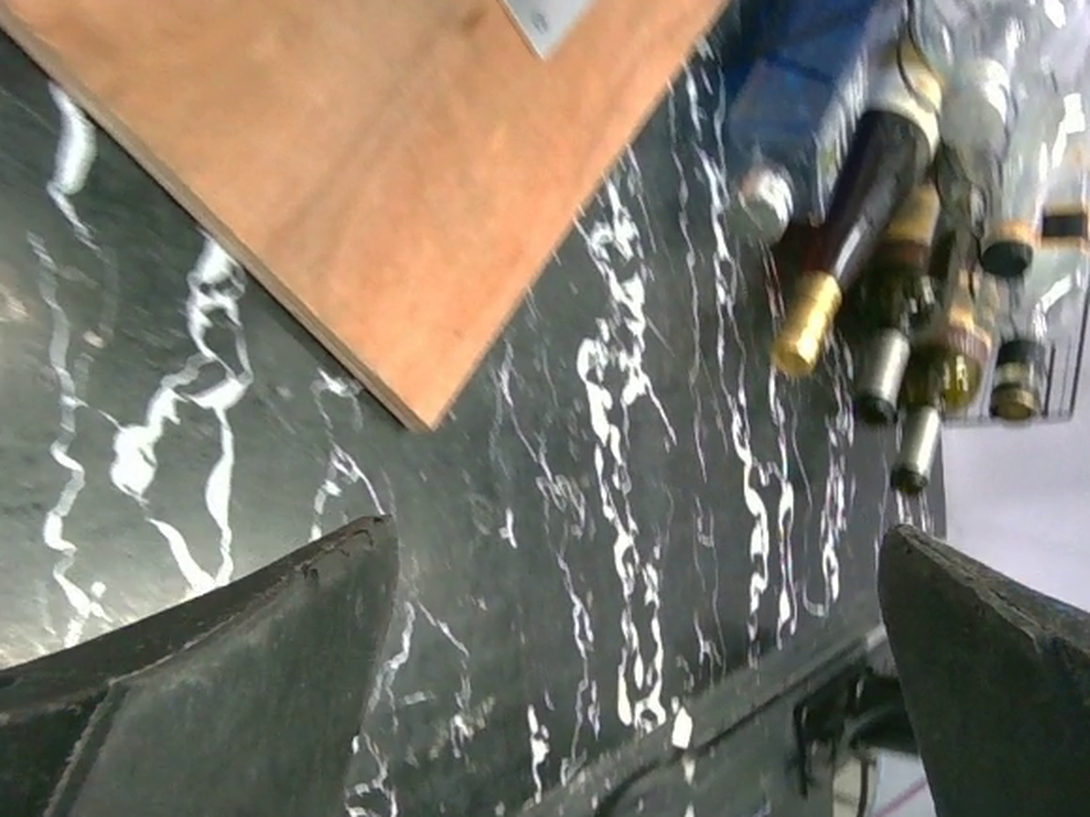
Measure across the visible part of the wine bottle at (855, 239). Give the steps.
Physical span ≈ 20.9 cm
Opposite edges: (804, 374), (924, 62)
Span in the image = √((924 − 804)² + (374 − 62)²) = 334 px
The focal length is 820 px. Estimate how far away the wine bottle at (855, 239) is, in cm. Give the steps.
Distance from the camera = focal length × physical span / span in the image = 820 × 20.9 / 334 = 51.3 cm
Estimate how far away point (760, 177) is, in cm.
44.3
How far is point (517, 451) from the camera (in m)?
0.379
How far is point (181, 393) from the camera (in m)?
0.263
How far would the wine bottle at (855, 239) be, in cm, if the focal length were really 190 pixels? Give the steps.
Distance from the camera = focal length × physical span / span in the image = 190 × 20.9 / 334 = 11.9 cm
